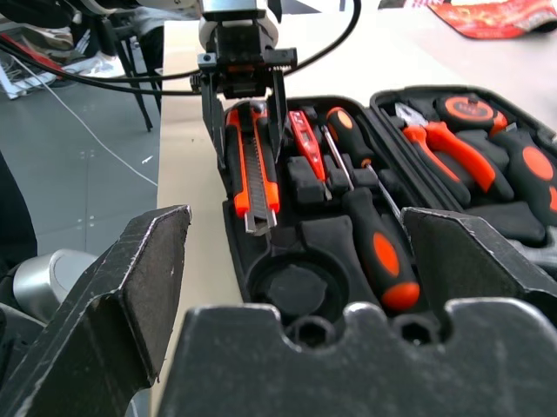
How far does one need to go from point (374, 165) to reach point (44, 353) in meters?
0.268

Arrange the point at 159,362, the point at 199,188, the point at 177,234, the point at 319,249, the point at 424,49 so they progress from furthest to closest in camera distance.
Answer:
the point at 424,49 → the point at 199,188 → the point at 319,249 → the point at 177,234 → the point at 159,362

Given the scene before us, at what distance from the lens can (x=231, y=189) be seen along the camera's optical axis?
0.242m

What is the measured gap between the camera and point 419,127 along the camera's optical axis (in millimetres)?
308

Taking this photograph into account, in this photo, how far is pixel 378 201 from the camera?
25.6cm

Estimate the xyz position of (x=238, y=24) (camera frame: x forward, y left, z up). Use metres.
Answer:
(0.245, 0.028, 0.128)

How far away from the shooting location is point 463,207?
0.803 feet

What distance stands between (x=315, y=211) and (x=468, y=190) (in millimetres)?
111

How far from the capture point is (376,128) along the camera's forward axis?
1.021 feet

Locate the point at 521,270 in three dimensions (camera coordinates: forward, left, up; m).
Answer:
(0.061, -0.043, -0.012)

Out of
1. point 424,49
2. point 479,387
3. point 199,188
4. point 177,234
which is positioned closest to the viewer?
point 479,387

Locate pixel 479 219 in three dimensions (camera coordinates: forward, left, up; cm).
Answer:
(7.5, -4.4, -0.3)

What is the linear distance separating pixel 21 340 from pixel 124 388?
274 mm

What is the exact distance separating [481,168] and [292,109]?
0.176 m

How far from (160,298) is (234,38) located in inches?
8.60

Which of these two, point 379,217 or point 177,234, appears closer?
point 177,234

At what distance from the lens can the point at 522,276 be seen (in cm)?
5.9

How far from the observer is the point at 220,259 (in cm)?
24.0

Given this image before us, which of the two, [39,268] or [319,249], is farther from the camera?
[39,268]

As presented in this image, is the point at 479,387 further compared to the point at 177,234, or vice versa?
the point at 177,234

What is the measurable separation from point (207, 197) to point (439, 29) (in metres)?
0.560

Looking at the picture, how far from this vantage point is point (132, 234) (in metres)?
0.072

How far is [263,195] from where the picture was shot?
0.736 feet
